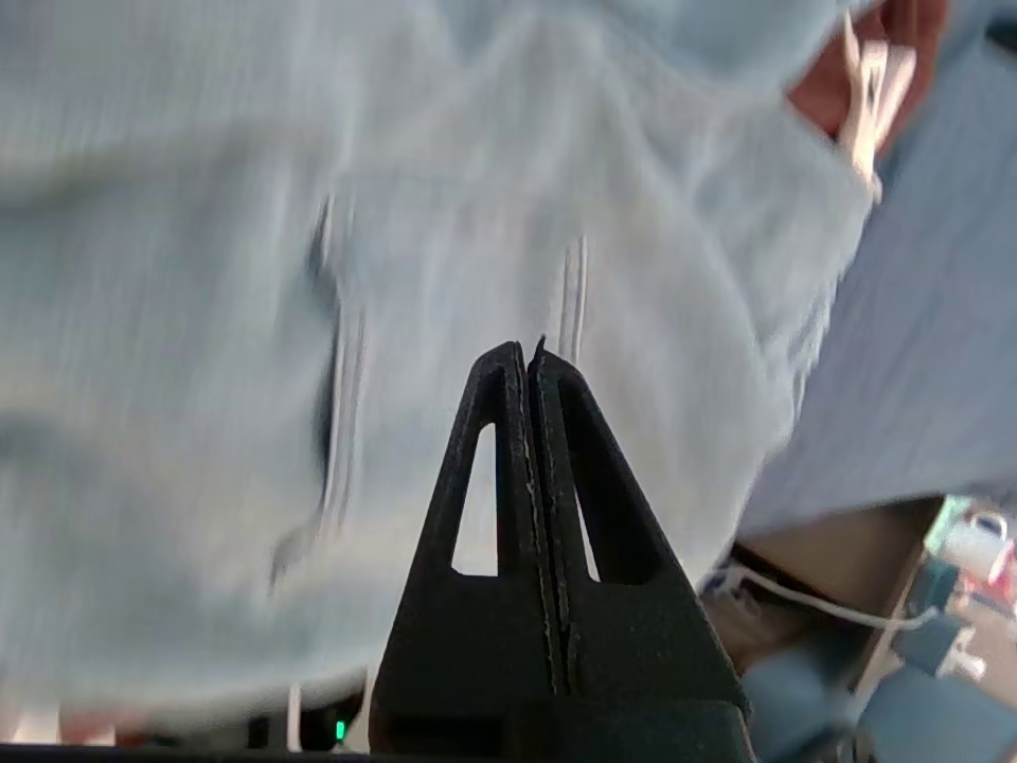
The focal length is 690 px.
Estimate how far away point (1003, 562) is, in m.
1.160
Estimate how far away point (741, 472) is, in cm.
35.3
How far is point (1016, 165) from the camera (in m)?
0.571
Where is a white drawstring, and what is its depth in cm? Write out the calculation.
Pixel: (879, 61)
Endpoints: (874, 196), (879, 41)
Size in pixels = √((879 − 874)² + (196 − 41)²) = 155 px
True size ≈ 7.3 cm
Depth = focal length × true size / size in pixels = 690 × 7.3 / 155 = 32.5 cm
